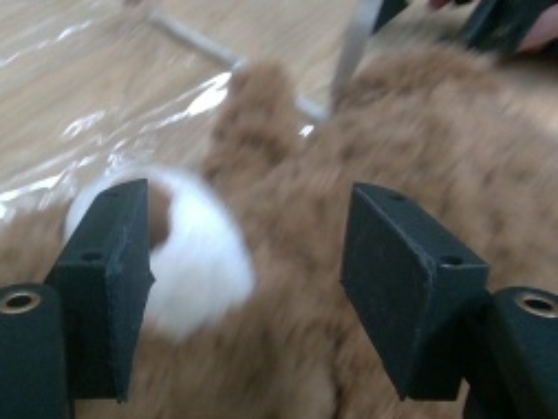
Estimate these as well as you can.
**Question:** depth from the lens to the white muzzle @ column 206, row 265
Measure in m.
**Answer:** Roughly 0.124 m from the viewpoint.

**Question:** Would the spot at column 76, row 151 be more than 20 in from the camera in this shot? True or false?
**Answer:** false

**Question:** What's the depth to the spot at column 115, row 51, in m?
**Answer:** The camera is 0.363 m from the spot at column 115, row 51.

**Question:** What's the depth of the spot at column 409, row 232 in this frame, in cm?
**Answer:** Roughly 8.6 cm.

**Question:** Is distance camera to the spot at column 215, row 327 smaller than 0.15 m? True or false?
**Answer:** true

